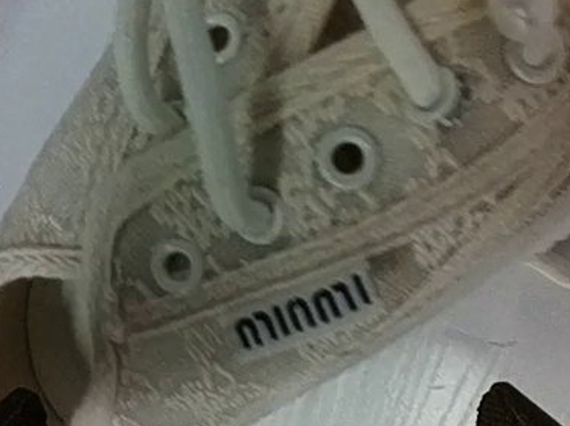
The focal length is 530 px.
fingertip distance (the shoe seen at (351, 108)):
0.062 metres
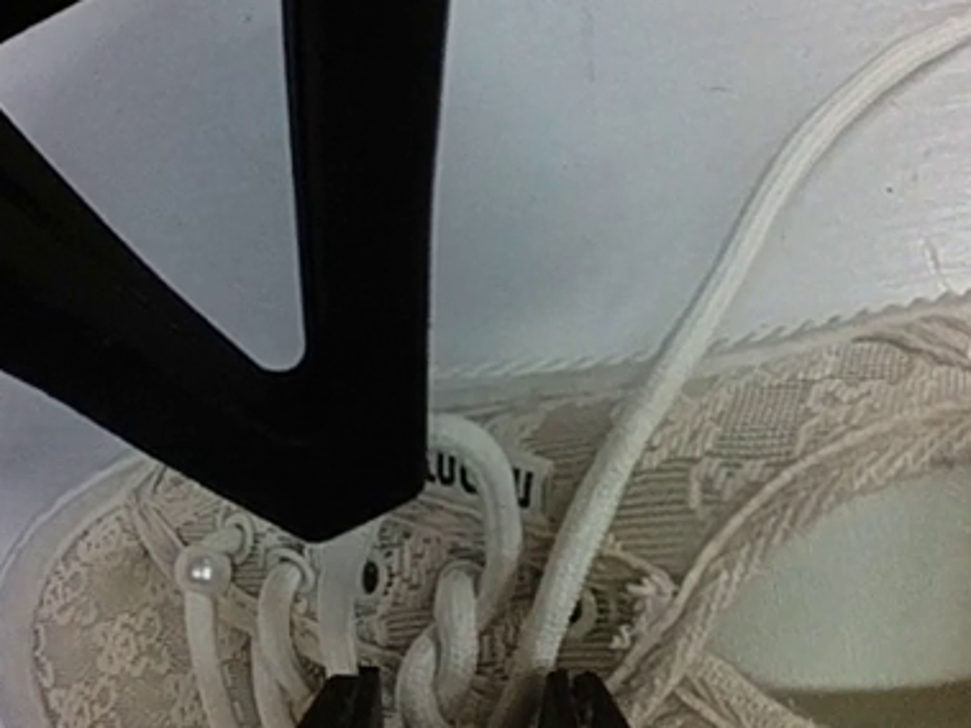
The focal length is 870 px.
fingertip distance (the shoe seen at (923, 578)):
0.062 metres
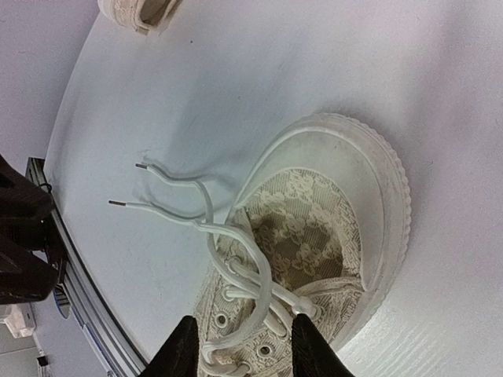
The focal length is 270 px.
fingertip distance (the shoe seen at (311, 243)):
0.054 metres
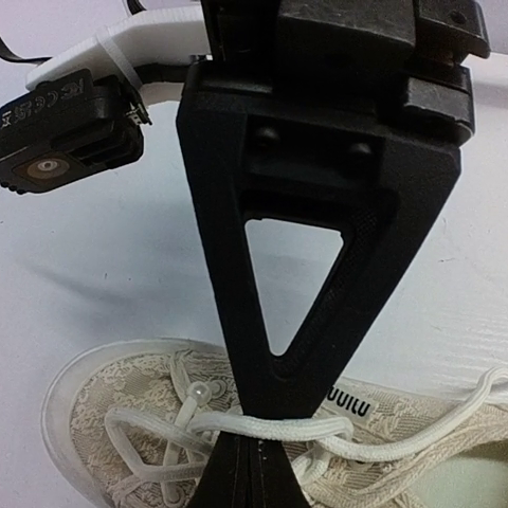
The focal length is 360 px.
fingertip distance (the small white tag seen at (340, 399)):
0.034 metres
